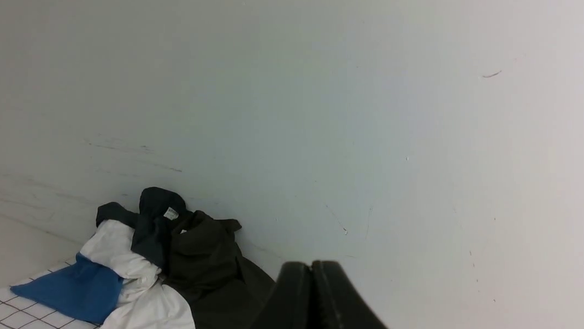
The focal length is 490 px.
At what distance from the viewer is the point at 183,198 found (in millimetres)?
975

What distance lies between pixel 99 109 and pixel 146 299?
41.4 cm

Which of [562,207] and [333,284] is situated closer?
[333,284]

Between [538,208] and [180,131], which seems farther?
[180,131]

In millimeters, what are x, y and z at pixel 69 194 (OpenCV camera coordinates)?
(-502, 68, 1129)

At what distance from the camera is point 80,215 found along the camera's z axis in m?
1.13

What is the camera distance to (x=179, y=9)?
2.893 feet

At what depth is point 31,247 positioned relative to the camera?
1.12m

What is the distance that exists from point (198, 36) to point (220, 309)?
47.6 centimetres

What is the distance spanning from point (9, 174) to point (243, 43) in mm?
736

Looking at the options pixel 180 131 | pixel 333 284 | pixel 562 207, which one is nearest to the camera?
pixel 333 284

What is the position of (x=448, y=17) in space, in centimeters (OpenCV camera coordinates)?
(21.5, -20.1, 68.4)

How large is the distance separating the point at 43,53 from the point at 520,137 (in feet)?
3.11

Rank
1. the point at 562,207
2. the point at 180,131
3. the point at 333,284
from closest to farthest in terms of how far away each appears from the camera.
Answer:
the point at 333,284
the point at 562,207
the point at 180,131

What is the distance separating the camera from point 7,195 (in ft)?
4.00

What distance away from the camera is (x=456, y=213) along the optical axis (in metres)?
0.74

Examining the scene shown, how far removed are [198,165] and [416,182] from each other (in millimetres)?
415

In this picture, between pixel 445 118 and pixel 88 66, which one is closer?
pixel 445 118

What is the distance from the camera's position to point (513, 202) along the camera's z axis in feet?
2.30

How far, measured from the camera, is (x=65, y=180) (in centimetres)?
112.8

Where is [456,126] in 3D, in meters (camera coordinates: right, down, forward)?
(0.237, -0.054, 0.713)

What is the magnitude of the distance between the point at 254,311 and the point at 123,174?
0.41 metres

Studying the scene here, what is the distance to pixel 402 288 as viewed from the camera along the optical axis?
31.91 inches
